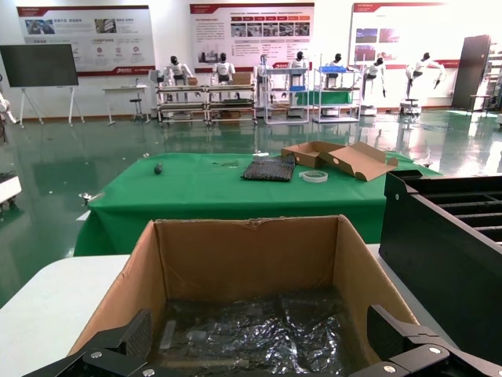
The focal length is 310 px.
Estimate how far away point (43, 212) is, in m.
2.80
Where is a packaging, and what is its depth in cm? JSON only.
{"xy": [267, 334], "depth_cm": 35.5}
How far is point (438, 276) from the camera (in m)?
0.41
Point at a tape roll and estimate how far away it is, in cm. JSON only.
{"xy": [314, 177], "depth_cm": 109.9}
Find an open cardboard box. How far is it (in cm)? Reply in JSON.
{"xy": [345, 157], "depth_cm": 115.7}
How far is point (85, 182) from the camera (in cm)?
352.2
